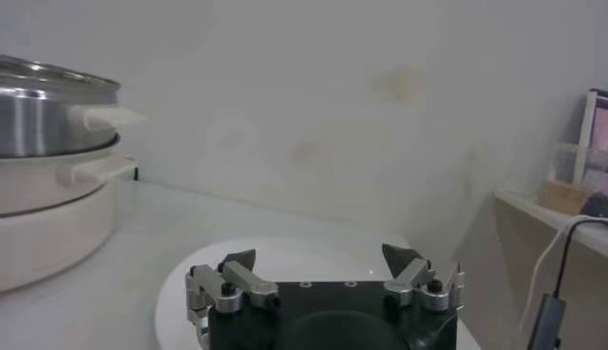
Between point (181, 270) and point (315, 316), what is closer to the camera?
point (315, 316)

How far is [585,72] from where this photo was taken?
64.3 cm

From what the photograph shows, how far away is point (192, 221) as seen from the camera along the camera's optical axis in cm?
57.0

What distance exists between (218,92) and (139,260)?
0.38 m

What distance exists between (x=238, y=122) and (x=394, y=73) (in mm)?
344

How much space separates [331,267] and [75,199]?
0.35 m

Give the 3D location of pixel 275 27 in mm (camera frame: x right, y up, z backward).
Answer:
(-63, 310, -629)

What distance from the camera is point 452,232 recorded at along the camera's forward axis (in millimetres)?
738

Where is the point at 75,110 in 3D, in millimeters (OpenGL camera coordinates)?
(-240, 72, -322)

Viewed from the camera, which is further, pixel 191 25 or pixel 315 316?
pixel 191 25

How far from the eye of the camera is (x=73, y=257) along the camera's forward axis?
0.37m

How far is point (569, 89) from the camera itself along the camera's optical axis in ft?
2.14

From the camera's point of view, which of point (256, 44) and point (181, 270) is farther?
point (256, 44)

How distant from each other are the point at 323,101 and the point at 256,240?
1.087 ft

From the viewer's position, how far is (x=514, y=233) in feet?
2.37

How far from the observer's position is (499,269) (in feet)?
2.49

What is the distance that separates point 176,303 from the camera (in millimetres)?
333

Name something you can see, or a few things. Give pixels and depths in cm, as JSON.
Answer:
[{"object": "plate", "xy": [286, 262], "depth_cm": 48.2}]
